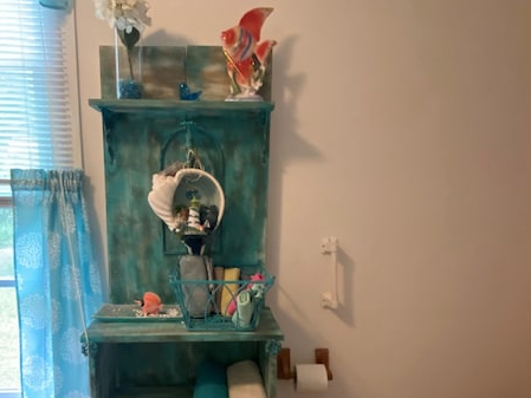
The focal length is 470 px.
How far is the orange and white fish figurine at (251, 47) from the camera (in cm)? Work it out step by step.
Edge pixels: (246, 11), (253, 96)
Real size: about 26.4 cm
Size in pixels = sqrt((253 - 246)^2 + (96 - 11)^2) = 85 px
Distance from the camera = focal length * real size / size in pixels = 470 * 26.4 / 85 = 146.0 cm
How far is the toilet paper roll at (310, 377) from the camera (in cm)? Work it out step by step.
Edge pixels: (295, 379), (329, 380)
Real size: about 12.2 cm
Size in pixels = sqrt((329 - 295)^2 + (380 - 379)^2) = 34 px
Distance from the camera = focal length * real size / size in pixels = 470 * 12.2 / 34 = 168.6 cm
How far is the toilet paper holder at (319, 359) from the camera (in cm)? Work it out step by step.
Edge pixels: (276, 364), (330, 364)
Real size: about 19.8 cm
Size in pixels = 330 - 276 = 54 px
Distance from the camera = focal length * real size / size in pixels = 470 * 19.8 / 54 = 172.3 cm
